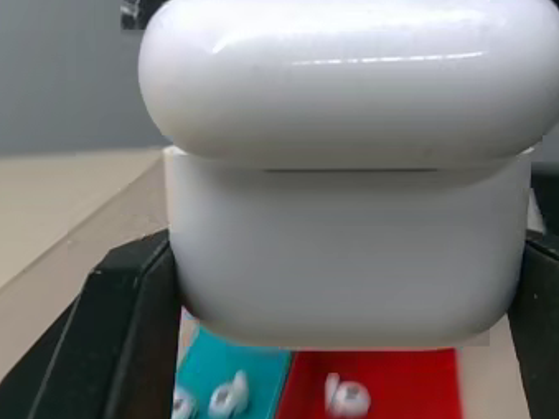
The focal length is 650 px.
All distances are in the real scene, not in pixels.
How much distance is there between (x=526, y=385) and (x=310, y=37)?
0.056 m

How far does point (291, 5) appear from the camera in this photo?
0.073 metres

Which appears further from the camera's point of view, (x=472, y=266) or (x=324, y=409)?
(x=324, y=409)

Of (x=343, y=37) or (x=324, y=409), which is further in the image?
(x=324, y=409)

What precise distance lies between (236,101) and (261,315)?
0.105 ft

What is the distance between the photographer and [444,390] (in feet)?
0.928

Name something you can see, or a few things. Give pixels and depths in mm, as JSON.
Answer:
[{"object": "case", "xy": [355, 165], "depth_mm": 78}]

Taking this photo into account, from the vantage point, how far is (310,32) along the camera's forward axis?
0.235 ft

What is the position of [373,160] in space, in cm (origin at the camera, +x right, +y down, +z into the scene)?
(1.1, -0.6, 7.7)

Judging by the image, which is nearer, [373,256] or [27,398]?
[27,398]

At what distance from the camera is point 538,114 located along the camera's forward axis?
72mm

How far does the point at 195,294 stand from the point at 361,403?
203 millimetres

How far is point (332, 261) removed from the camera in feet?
0.286

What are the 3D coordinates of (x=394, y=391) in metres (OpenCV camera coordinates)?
(0.051, 0.081, 0.288)

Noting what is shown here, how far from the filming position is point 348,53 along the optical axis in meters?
0.071

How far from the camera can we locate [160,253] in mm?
90

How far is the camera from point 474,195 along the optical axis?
0.272 feet
